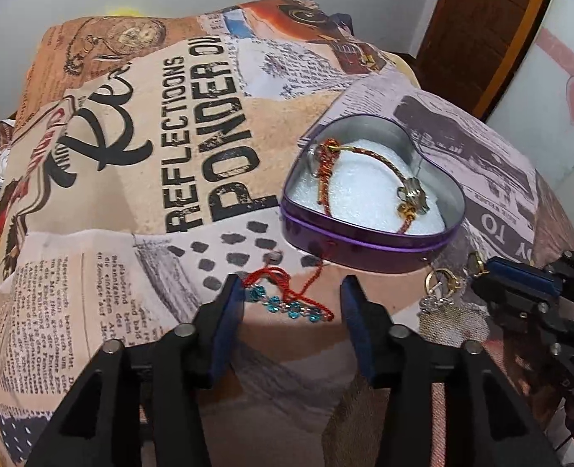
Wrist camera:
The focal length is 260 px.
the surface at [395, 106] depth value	21.6 centimeters
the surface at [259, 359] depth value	9.9 centimeters
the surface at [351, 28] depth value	103.0 centimeters
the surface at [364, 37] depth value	139.4 centimeters
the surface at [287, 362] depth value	10.2 centimeters
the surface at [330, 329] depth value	11.6 centimeters
